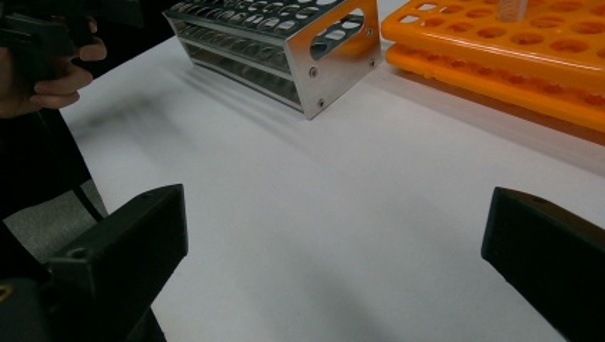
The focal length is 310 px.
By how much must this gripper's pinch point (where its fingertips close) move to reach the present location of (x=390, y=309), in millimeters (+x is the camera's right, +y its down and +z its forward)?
(35, 63, 41)

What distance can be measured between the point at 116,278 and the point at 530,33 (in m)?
0.249

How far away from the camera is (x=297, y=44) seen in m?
0.229

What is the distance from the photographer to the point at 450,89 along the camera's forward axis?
250mm

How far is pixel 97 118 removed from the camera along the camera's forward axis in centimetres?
39.2

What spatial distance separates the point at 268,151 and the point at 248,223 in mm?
70

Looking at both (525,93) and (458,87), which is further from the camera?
(458,87)

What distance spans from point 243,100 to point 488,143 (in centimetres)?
22.9

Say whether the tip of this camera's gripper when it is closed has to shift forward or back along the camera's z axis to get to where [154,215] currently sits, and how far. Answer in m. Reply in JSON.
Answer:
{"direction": "back", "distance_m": 0.036}

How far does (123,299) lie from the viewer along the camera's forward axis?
0.212 feet

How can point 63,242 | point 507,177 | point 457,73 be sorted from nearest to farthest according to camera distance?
point 507,177
point 457,73
point 63,242

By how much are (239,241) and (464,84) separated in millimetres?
194

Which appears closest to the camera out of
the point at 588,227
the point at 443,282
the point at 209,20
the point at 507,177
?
the point at 588,227

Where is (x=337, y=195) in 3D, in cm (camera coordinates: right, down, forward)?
(2.4, 1.7, 21.0)

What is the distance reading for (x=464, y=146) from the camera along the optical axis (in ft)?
0.683

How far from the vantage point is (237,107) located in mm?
321

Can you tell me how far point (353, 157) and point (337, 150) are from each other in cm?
1.5

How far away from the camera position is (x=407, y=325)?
0.481ft

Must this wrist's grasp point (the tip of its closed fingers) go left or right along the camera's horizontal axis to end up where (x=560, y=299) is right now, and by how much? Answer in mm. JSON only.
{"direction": "right", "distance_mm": 48}

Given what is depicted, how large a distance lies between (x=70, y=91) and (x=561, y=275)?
40.1cm

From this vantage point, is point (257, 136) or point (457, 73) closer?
point (457, 73)

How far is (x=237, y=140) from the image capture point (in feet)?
0.932

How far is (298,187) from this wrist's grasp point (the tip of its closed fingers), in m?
0.113

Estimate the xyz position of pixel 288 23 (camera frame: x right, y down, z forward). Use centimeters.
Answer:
(-1.1, -11.6, 24.3)

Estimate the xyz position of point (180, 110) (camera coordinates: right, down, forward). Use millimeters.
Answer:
(-138, -68, 350)

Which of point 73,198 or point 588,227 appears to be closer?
point 588,227

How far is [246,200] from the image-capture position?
230 mm
